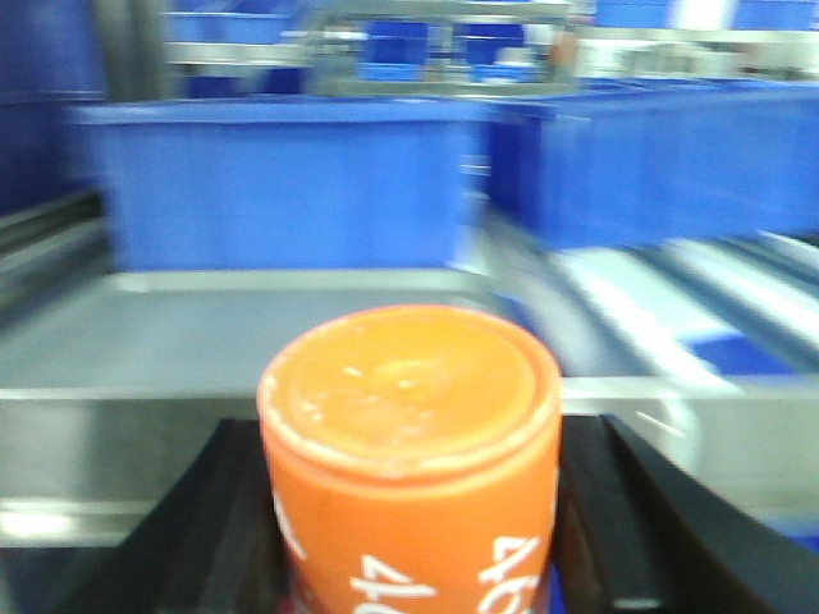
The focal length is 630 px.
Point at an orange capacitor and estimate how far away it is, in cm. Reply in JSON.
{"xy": [410, 436], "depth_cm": 8.1}
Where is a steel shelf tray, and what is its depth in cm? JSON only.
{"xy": [193, 333], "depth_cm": 50.5}
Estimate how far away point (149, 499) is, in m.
0.36
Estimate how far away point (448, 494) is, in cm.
7.7
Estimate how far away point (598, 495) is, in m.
0.10
